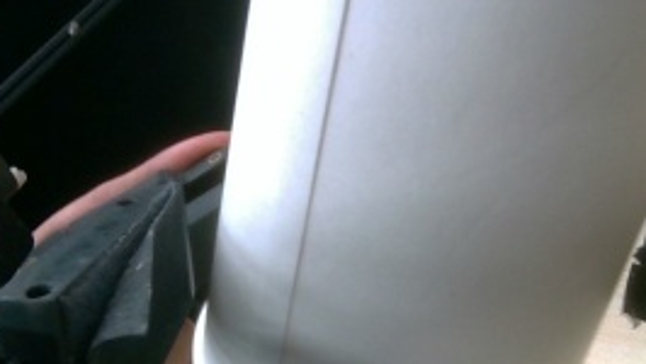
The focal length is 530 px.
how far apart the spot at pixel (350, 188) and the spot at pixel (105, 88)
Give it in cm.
132.8 cm

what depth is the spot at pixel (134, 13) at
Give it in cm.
129.4 cm

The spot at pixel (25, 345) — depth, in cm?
6.3 cm

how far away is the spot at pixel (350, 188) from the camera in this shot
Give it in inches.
2.9 in

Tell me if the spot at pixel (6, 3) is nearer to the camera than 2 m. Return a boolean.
true

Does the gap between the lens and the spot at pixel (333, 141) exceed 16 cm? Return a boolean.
false

